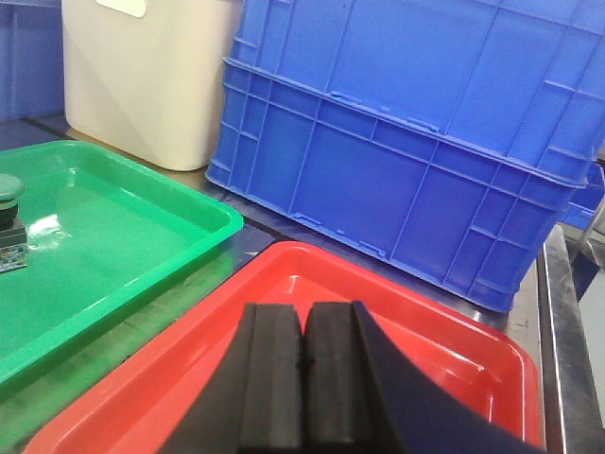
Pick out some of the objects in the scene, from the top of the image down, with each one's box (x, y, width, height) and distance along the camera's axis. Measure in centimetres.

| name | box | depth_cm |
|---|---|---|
| blue plastic crate | [231, 0, 374, 183] | 43.6 |
| blue plastic crate | [0, 0, 64, 121] | 63.1 |
| beige plastic container | [62, 0, 180, 170] | 57.1 |
| blue plastic crate | [207, 60, 371, 251] | 48.8 |
| green tray | [0, 141, 243, 245] | 46.7 |
| red tray | [25, 242, 517, 212] | 28.8 |

